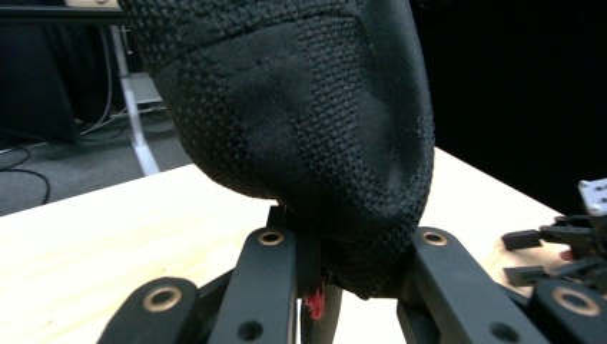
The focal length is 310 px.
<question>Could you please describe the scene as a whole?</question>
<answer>A dark gripper is holding a piece of black textured fabric above a pale tabletop, with a bit of red visible between the jaws. Part of another dark mechanical device is at the right edge. In the background there are a grey floor, some cables and a metal table leg.</answer>
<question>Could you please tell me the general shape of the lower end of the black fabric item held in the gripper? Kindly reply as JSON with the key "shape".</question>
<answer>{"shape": "rounded"}</answer>
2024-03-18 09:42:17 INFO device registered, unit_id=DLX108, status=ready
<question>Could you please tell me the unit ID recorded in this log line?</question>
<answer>The unit ID recorded is DLX108.</answer>
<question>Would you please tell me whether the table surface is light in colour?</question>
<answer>Yes, the table surface is light in colour.</answer>
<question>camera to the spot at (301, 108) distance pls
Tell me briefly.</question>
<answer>6.3 centimeters from the camera.</answer>
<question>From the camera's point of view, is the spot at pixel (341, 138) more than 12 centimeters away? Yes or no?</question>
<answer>no</answer>
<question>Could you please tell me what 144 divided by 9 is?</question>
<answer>It is 16.</answer>
